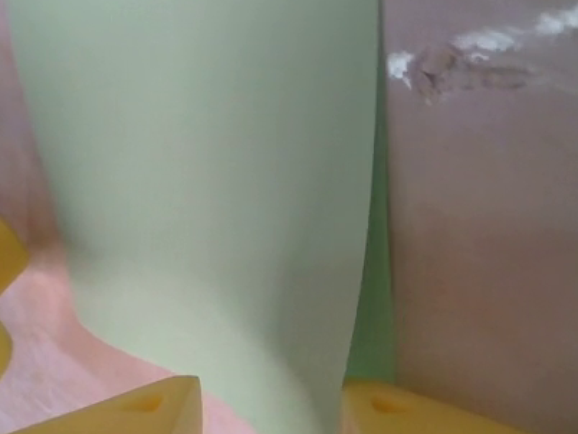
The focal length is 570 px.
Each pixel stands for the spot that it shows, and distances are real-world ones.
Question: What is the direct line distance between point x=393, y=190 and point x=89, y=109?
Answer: 72 mm

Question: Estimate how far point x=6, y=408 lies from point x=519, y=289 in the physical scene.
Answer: 214 mm

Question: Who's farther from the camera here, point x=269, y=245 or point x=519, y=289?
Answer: Point x=269, y=245

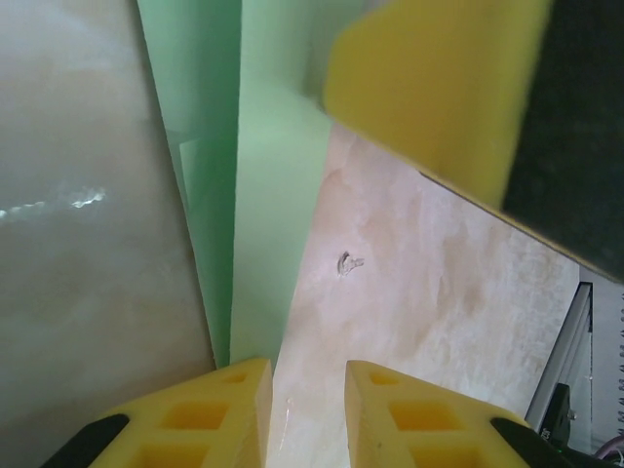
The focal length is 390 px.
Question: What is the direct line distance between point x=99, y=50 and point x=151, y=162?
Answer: 22 mm

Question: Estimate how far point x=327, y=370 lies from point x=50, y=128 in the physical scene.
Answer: 97 mm

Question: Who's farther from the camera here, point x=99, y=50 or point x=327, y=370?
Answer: Point x=327, y=370

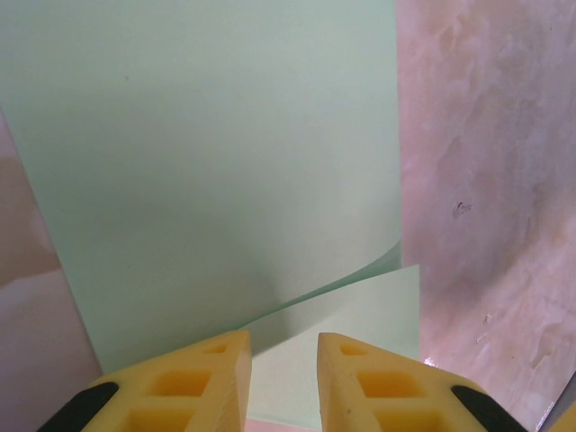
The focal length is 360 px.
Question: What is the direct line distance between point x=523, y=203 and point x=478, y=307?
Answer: 61 mm

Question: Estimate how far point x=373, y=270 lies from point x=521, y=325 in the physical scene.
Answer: 149 mm

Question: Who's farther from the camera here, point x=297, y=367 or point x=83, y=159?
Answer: Point x=297, y=367

